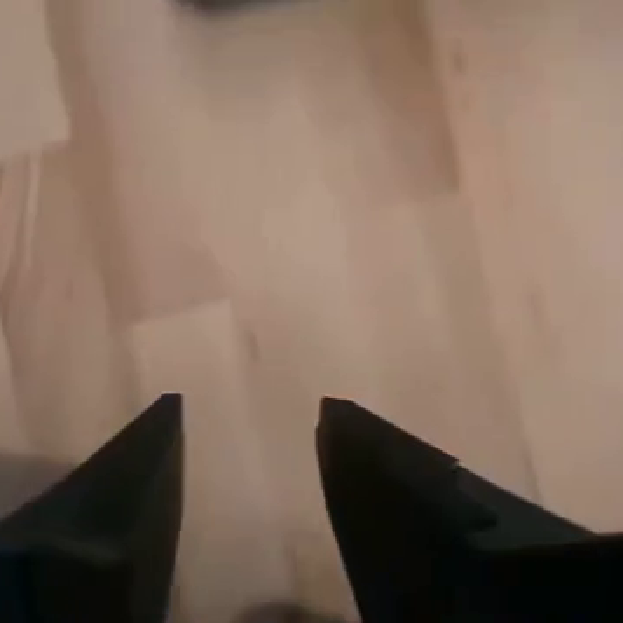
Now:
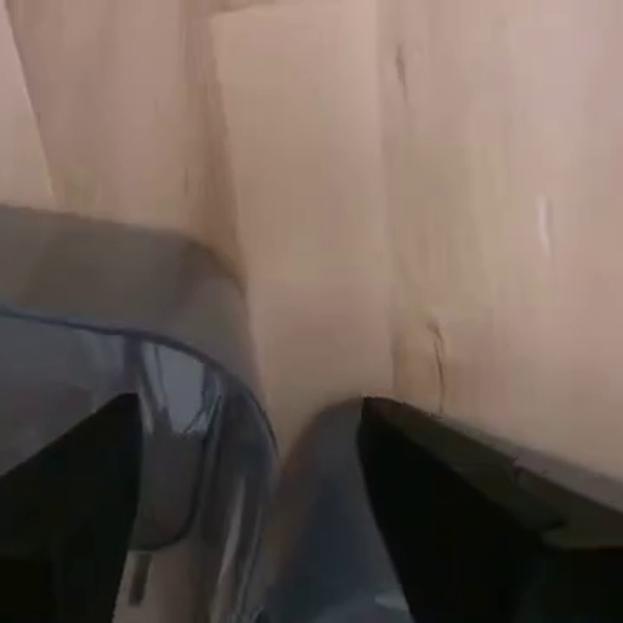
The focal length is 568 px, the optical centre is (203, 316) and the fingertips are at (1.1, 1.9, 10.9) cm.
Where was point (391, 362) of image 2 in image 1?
[288, 562]
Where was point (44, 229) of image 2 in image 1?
[21, 466]
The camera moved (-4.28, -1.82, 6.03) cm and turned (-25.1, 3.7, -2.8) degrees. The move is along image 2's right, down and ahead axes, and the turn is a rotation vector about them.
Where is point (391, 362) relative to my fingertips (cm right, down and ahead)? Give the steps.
Same point in image 1: (288, 562)
Lens distortion: small
Corrected for the turn = (288, 562) rotated by (25.1, -3.7, 2.8) degrees = (240, 301)
Parallax in x = 240 − 391 = -151 px
Pixels from centre = 240 − 203 = 37 px
Depth = (focal length × move right − pixels from centre × move ahead) / parallax = (568 × (-4.28) − 37 × 6.03) / (-151) = (-2431.04 − 223.11) / (-151) = -2654.15 / (-151) = 17.6 cm
Right of the camera = (x − centre x) × depth / focal length = (391 − 203) × 17.6 / 568 = 5.8 cm
Down from the camera = (y − centre y) × depth / focal length = (362 − 316) × 17.6 / 568 = 1.4 cm
Offset = (right, down, depth) − fingertips = (5.8, 1.4, 17.6) − (1.1, 1.9, 10.9) = (4.7, -0.5, 6.7) cm
Between the fingers? no
